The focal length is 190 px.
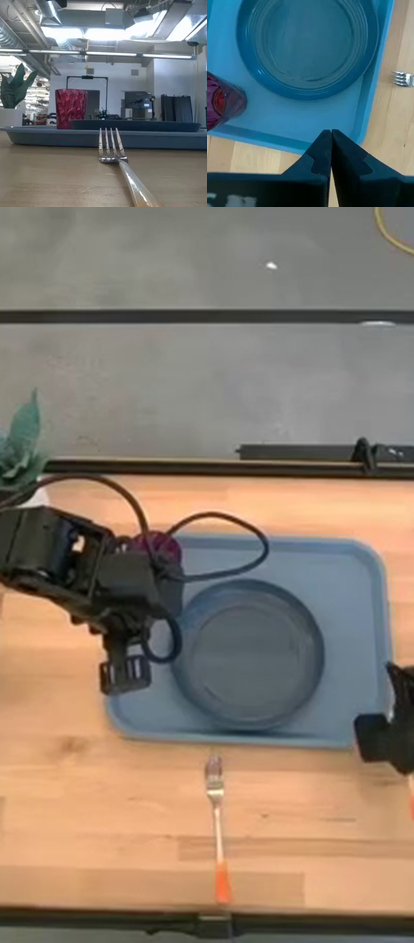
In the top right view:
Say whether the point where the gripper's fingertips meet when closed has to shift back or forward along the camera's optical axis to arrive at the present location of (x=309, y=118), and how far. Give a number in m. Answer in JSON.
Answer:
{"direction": "forward", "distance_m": 0.250}

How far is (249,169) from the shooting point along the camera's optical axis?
1.196 ft

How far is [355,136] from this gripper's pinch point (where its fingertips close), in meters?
0.253

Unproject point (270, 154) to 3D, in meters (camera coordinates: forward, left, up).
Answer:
(0.363, 0.078, -0.099)

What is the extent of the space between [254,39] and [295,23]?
83 mm

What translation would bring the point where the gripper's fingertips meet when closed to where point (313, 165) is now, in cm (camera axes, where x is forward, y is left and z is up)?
(-4.6, 1.0, -0.1)

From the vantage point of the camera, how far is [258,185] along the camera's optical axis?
0.116ft

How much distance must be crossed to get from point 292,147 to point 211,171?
172mm

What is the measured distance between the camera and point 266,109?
1.184 feet

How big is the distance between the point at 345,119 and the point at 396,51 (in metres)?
0.165

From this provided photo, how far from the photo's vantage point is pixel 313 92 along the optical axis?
13.53 inches

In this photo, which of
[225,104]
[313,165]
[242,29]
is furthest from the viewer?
[242,29]

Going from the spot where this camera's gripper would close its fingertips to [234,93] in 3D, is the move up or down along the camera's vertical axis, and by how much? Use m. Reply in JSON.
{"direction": "up", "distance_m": 0.035}

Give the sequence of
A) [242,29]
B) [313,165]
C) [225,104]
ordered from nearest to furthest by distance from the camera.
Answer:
1. [313,165]
2. [225,104]
3. [242,29]

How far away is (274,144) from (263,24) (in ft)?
0.732

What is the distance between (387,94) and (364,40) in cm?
11.2

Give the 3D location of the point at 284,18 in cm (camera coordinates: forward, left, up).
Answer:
(35.2, 4.9, 16.1)

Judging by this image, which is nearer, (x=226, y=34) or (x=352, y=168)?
(x=352, y=168)

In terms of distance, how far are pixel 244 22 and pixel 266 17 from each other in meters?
0.042

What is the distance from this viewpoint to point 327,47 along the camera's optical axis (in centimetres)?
35.1

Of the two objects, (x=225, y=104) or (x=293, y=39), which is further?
(x=293, y=39)

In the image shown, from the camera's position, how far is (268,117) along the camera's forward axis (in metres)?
0.361

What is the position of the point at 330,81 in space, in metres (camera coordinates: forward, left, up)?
(0.346, -0.038, 0.041)

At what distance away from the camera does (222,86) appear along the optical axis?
25.3cm

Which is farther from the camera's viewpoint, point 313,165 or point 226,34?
point 226,34

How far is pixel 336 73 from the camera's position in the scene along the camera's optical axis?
34.7 cm

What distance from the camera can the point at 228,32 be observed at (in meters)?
0.360
